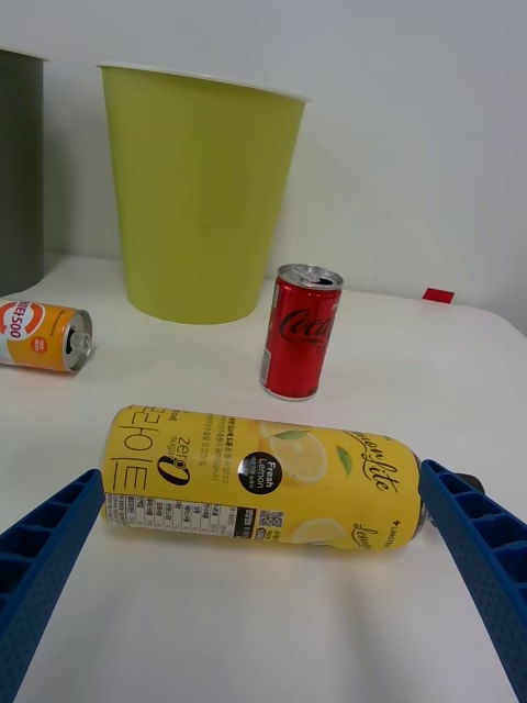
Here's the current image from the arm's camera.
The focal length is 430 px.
Input: Order the spot at 100,270 and the spot at 216,253 by distance to the camera: which is closest?
(A) the spot at 100,270
(B) the spot at 216,253
Output: B
Input: Camera distance of the lemon-label bottle at pixel 265,483?
(A) 4.9 centimeters
(B) 10.2 centimeters
(C) 43.2 centimeters
(D) 21.0 centimeters
Output: D
Input: Is the spot at 452,399 or is the spot at 362,202 the farther one from the camera?
(A) the spot at 362,202
(B) the spot at 452,399
Output: A
Input: How far is the spot at 112,402 from where the picture was taken?
(A) 15.5 centimeters
(B) 33.0 centimeters
Output: B
Input: Work out whether the spot at 450,176 or the spot at 255,642 is the more distant one.
(A) the spot at 255,642
(B) the spot at 450,176
Output: B
Input: If you stretched a string from the spot at 100,270 straight to the lemon-label bottle at pixel 265,483, how long would it be?
(A) 71.4 centimeters
(B) 44.4 centimeters
Output: B
